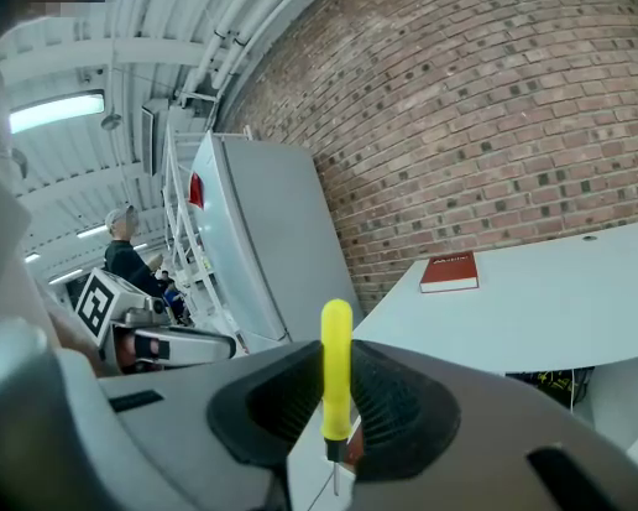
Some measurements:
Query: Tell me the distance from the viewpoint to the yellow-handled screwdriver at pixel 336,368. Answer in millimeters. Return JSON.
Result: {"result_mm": 104}
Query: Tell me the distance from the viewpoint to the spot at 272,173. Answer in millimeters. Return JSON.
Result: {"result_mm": 797}
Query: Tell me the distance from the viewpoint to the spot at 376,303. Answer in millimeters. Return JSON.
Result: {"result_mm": 1083}
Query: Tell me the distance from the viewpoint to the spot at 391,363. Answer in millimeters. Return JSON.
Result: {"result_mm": 75}
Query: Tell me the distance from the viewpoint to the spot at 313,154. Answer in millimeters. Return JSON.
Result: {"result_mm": 1056}
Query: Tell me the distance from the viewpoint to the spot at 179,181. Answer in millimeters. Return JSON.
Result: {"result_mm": 949}
